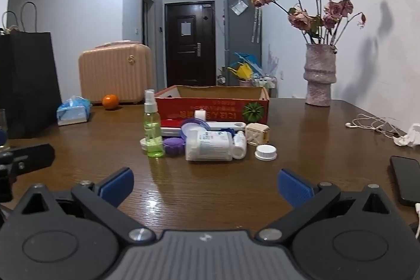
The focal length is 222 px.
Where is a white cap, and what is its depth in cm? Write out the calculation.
Location: (266, 152)
Opposite edges: (254, 152), (277, 152)
Apparent size = 277 - 254 = 23 px
Actual size ≈ 4.2 cm
Depth = focal length · actual size / apparent size = 222 · 4.2 / 23 = 40.5 cm
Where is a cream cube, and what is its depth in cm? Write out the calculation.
Location: (257, 133)
Opposite edges: (245, 133), (269, 135)
Apparent size = √((269 - 245)² + (135 - 133)²) = 24 px
Actual size ≈ 5.1 cm
Depth = focal length · actual size / apparent size = 222 · 5.1 / 24 = 47.2 cm
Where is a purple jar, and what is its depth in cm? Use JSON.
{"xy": [174, 145], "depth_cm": 43.0}
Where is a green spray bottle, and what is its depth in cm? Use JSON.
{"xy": [152, 130], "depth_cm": 40.2}
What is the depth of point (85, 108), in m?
0.64
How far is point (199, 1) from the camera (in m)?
4.60
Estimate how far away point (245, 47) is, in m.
3.22
